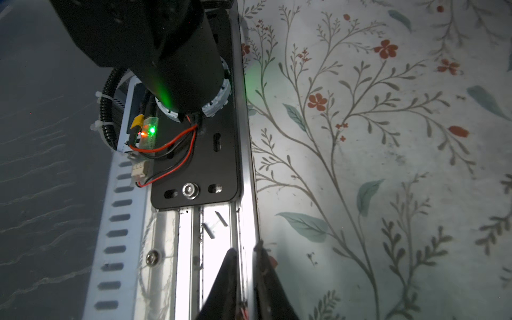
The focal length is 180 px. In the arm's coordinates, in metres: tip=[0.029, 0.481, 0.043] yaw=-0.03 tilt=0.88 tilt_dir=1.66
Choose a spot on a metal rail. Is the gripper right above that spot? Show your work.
Metal rail: at (191, 249)
Going straight down, the gripper lands at: (251, 253)
Offset right in the picture ≈ -0.044 m
Offset up in the picture ≈ 0.003 m
Picture right, in the arm's axes = (cos(yaw), sin(yaw)) = (cos(-0.03), sin(-0.03)) = (1.000, -0.030)
Picture up, in the arm's axes = (-sin(yaw), cos(yaw)) = (0.030, 1.000)
Move = offset right · picture right + offset up · picture up = -0.044 · (1.000, -0.030) + 0.003 · (0.030, 1.000) = (-0.044, 0.004) m
Target = tip + move = (0.029, 0.481) + (-0.044, 0.004) = (-0.015, 0.485) m
Distance to move = √((-0.044)² + 0.004²) = 0.044 m
Lined up (within 0.02 m)? 0.044 ≥ 0.02, so no
